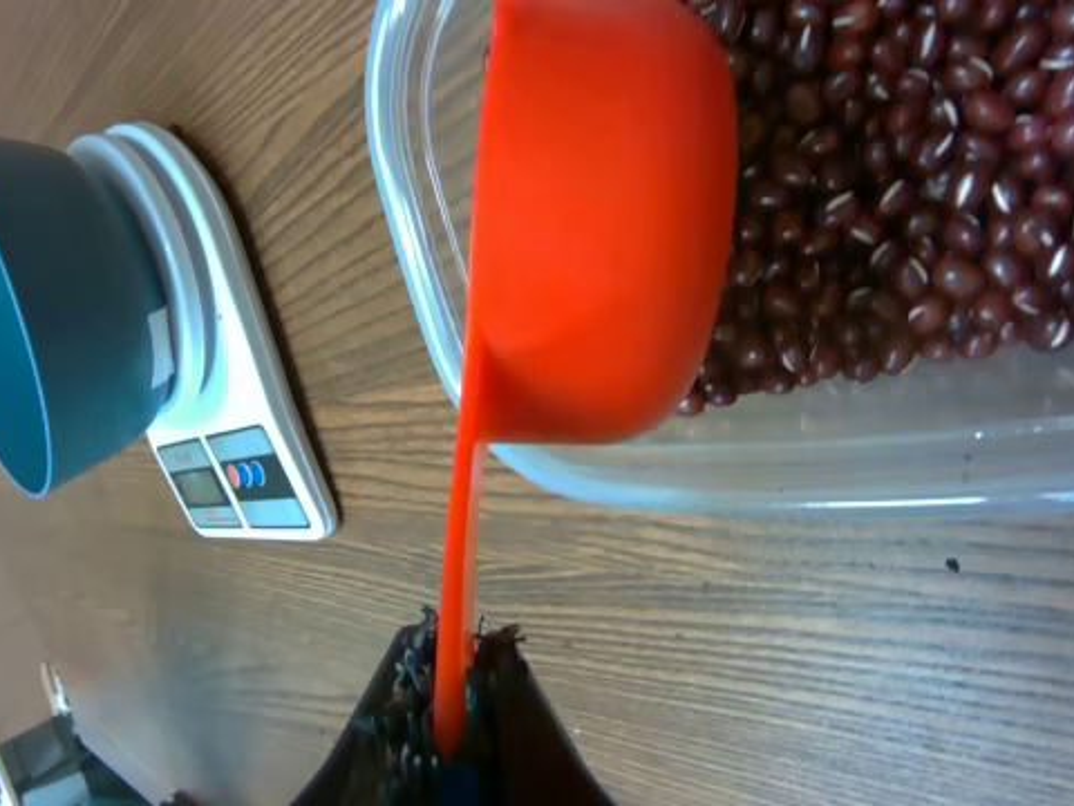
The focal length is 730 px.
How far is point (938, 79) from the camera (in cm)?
12.3
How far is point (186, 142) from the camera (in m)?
0.353
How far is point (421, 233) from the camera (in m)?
0.155
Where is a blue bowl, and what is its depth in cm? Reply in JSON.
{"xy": [34, 258], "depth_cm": 27.0}
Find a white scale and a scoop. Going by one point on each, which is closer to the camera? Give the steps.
White scale: pixel (227, 437), depth ≈ 36.4 cm
Scoop: pixel (605, 169), depth ≈ 9.1 cm
Compare the depths: 9.1 < 36.4
Closer: scoop
